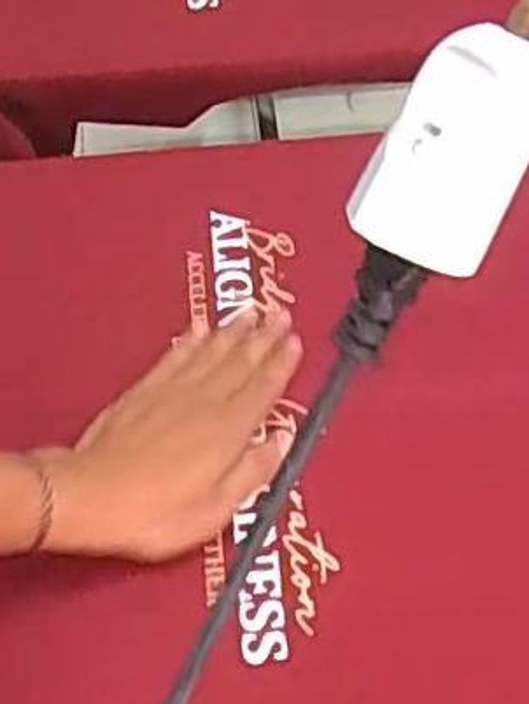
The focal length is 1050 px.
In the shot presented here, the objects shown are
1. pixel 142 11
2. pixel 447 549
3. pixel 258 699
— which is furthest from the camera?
pixel 142 11

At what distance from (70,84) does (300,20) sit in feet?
0.604

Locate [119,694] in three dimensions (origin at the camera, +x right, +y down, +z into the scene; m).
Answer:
(-0.074, 0.173, 0.553)

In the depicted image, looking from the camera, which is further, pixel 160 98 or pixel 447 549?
pixel 160 98

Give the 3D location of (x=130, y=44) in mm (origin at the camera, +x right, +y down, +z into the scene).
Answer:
(-107, -244, 814)

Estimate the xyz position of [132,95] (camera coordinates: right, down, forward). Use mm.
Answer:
(-105, -203, 814)

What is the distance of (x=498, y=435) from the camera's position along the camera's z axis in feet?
2.117

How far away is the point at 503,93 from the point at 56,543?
34.6 cm

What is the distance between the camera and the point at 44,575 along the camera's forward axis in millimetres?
573

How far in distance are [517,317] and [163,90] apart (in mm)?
334

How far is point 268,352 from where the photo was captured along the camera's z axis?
629mm

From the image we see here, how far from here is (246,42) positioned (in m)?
0.799

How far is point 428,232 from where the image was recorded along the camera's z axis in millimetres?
286

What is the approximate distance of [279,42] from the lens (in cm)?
79.5

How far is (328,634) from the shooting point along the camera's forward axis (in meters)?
0.566

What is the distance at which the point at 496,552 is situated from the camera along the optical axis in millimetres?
592

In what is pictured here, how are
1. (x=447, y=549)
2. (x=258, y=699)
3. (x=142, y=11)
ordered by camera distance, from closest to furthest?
1. (x=258, y=699)
2. (x=447, y=549)
3. (x=142, y=11)

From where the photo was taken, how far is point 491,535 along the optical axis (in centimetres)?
60.0

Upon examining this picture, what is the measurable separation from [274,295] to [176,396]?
0.341ft

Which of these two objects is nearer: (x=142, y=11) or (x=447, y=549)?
(x=447, y=549)

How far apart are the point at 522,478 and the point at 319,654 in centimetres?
16.0
